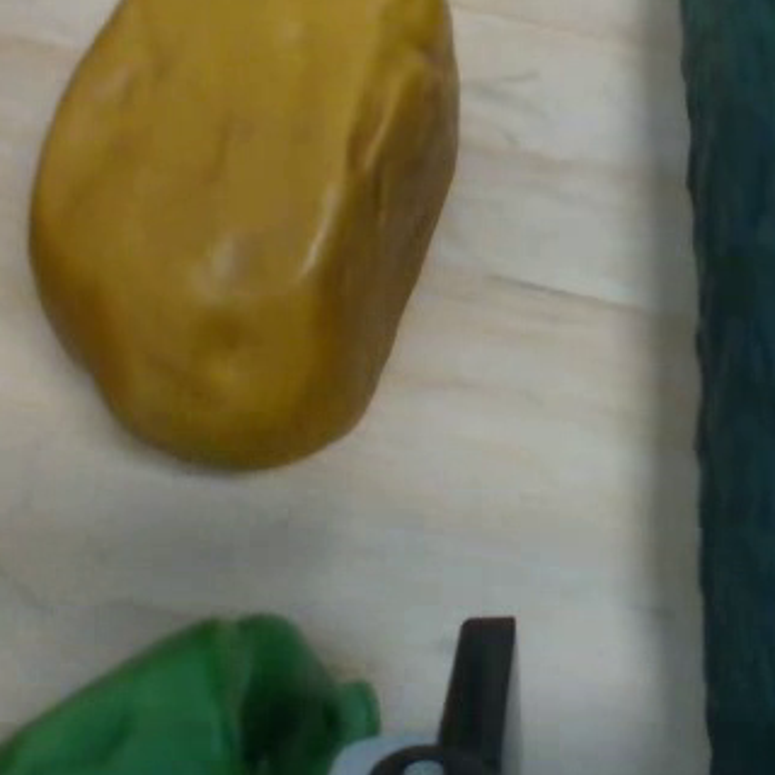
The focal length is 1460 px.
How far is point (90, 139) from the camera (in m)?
0.210
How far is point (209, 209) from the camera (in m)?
0.206
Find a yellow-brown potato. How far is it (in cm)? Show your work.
Pixel: (250, 148)
Opposite edges: (57, 109), (430, 237)
Apparent span = √((430 - 57)² + (237 - 109)²) = 394 px
Real span ≈ 5.8 cm
Distance from the camera = focal length × real span / apparent span = 1460 × 5.8 / 394 = 21.5 cm
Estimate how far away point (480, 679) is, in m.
0.162
